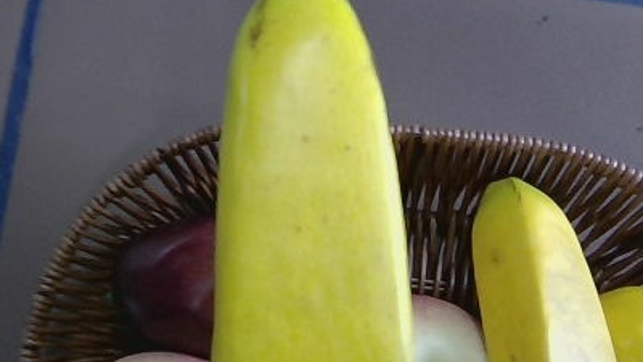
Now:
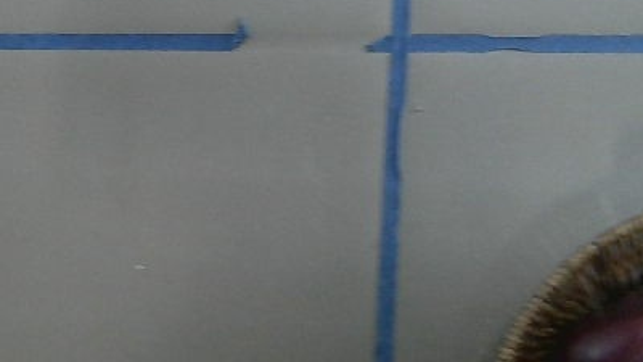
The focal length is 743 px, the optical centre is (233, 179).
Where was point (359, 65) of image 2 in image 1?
out of view
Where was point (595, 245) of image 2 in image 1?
[160, 151]
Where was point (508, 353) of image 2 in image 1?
[59, 254]
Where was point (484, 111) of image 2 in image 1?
[127, 2]
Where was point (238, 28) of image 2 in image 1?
out of view
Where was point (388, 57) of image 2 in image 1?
out of view
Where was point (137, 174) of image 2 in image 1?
out of view
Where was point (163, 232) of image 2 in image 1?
out of view
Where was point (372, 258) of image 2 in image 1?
out of view
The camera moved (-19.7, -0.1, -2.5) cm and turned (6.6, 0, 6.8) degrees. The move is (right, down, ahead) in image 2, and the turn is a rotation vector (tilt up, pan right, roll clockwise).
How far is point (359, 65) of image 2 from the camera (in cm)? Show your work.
Match in image 1: out of view, so can't triangulate
Depth ≈ 41.7 cm
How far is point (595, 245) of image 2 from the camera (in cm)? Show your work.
Match in image 1: (160, 151)
Lens distortion: small
With the camera's turn undone = (160, 151) rotated by (-6.6, 0, -6.8) degrees = (162, 245)
Disparity in x = 162 - 595 = -433 px
Pixels from centre = 162 - 233 = -71 px
Depth = (focal length * move right - pixels from centre * move ahead) / disparity = (743 * (-19.7) - (-71) * (-2.5)) / (-433) = (-14637.1 - 177.5) / (-433) = -14814.6 / (-433) = 34.2 cm
